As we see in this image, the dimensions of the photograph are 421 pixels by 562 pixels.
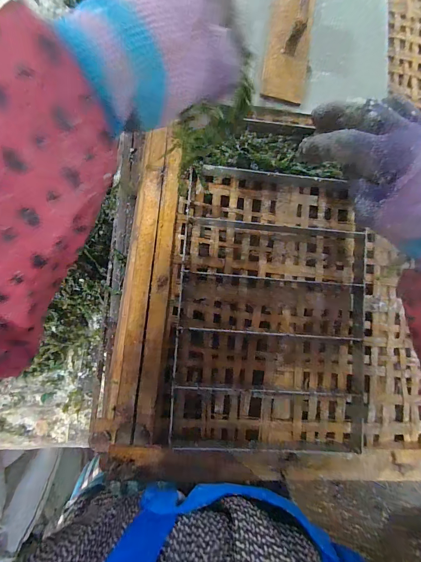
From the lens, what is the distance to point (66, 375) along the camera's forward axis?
413mm

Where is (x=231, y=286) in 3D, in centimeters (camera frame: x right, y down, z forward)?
(2.4, 0.6, 31.4)

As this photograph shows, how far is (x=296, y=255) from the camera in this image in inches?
12.76

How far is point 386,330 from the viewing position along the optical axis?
32.5 centimetres

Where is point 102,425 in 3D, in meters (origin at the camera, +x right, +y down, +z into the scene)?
(-0.115, 0.154, 0.299)

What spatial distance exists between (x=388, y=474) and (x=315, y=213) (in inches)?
11.82

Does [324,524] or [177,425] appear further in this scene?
[324,524]

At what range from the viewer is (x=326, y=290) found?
0.32 m

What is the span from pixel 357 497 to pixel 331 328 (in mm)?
1322

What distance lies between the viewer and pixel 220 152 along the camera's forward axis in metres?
0.31

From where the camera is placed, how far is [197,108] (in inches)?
8.59

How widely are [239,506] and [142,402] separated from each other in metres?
0.12

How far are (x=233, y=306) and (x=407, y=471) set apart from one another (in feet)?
0.86

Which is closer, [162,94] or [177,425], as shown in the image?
[162,94]

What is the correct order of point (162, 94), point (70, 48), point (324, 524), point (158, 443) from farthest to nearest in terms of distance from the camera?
point (324, 524) → point (158, 443) → point (162, 94) → point (70, 48)

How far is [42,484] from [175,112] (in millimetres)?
1035

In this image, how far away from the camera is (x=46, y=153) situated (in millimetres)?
128

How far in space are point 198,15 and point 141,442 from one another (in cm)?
33.3

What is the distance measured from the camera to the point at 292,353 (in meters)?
0.31

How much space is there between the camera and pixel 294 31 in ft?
0.98

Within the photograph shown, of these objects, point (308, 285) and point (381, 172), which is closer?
point (381, 172)

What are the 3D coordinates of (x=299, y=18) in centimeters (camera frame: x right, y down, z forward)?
(9.3, -27.3, 29.2)

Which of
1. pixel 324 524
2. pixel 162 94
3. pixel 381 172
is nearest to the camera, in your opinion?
pixel 162 94
